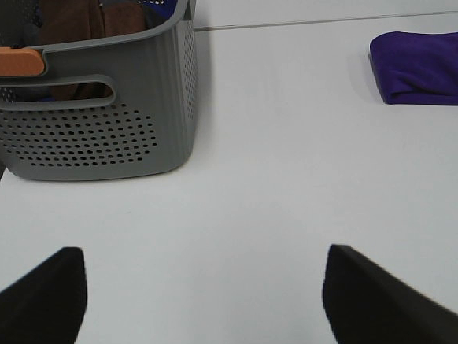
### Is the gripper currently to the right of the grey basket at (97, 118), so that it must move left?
Yes

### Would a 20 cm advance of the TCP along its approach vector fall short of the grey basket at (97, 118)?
Yes

